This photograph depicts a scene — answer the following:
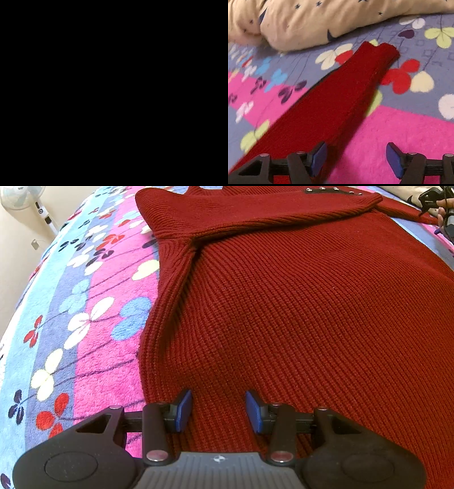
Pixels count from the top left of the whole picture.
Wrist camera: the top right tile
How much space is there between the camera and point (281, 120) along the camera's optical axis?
227mm

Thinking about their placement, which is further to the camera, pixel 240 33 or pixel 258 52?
pixel 258 52

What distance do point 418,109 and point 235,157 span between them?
313 mm

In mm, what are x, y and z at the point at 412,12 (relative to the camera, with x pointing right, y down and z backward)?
(145, -172, -299)

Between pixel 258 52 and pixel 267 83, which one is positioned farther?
pixel 258 52

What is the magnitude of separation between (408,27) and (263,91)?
0.34m

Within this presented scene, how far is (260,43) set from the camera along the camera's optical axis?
0.51 m

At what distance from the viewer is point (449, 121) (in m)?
0.15

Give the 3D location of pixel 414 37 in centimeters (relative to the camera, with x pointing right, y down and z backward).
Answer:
(12.7, -9.8, -26.1)

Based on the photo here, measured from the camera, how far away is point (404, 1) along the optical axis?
273 mm

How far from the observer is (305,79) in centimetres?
31.2

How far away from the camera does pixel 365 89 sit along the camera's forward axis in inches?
8.09

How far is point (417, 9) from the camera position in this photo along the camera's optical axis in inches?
11.28

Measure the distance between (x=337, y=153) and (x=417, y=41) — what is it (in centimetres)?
21.9

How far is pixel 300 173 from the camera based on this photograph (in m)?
0.07

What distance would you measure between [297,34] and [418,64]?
0.26m

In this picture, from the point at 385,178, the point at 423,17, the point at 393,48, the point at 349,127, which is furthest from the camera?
the point at 423,17
